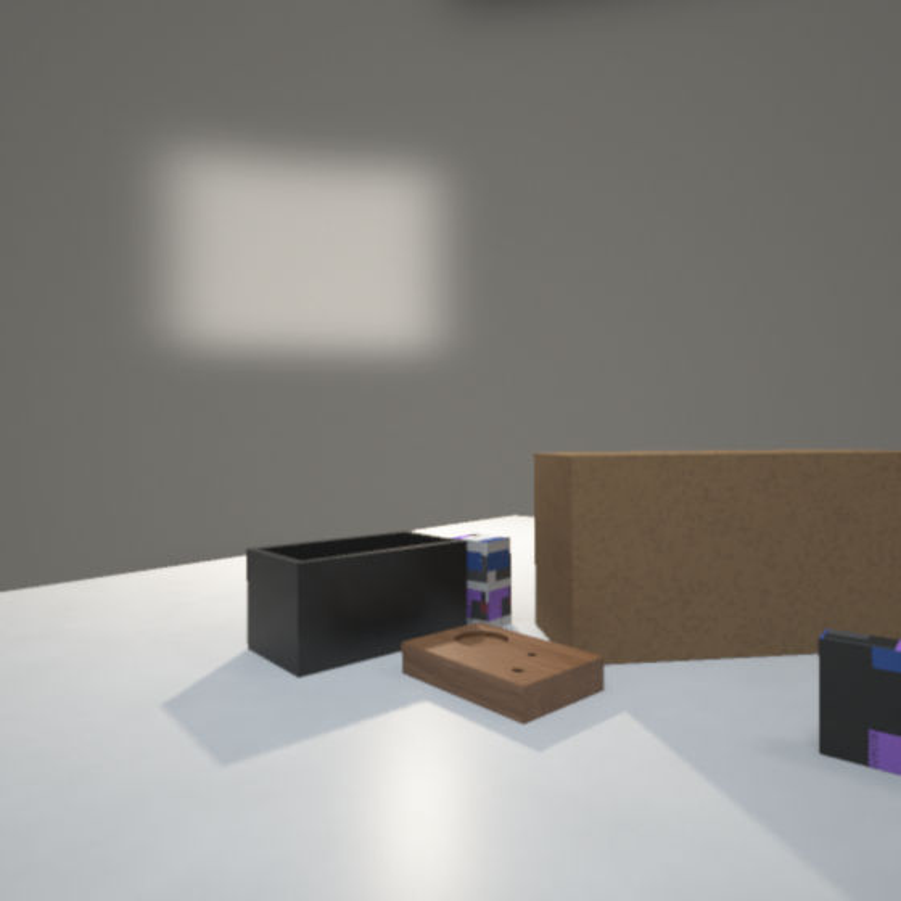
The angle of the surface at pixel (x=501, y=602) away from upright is 0 deg.
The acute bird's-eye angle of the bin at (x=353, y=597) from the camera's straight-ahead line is 50 deg.
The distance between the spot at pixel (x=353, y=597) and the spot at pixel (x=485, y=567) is 11.4 centimetres.
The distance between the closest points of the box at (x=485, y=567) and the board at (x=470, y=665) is 4.2 centimetres.
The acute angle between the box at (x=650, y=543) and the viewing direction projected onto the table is 83 deg.
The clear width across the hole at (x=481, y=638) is 3.4 centimetres.
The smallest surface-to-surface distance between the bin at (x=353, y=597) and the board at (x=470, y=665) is 3.3 centimetres.
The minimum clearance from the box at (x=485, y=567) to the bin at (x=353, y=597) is 0.9 centimetres.
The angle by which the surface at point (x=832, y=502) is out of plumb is 0 deg.
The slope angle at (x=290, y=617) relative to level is 90 deg.
